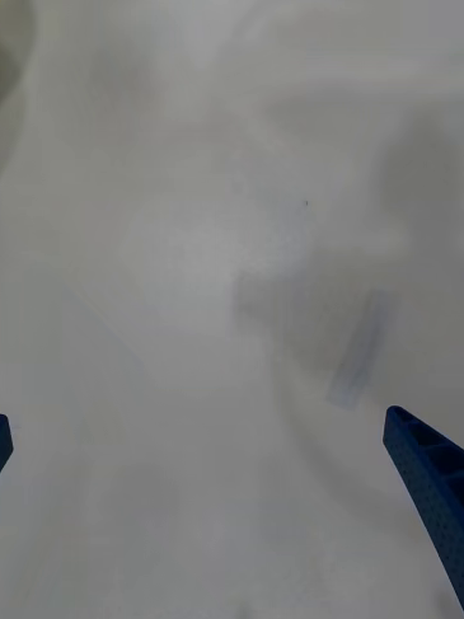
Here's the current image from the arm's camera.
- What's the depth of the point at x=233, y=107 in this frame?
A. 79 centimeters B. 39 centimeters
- B
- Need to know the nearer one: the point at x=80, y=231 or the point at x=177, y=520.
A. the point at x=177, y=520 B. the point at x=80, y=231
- A
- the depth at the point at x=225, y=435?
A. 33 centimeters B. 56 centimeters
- A
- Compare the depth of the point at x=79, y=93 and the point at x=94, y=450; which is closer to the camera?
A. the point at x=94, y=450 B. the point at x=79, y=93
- A
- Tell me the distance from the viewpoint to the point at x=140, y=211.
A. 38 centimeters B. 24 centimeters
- A
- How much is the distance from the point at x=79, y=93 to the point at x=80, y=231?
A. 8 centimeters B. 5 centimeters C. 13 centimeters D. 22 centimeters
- C
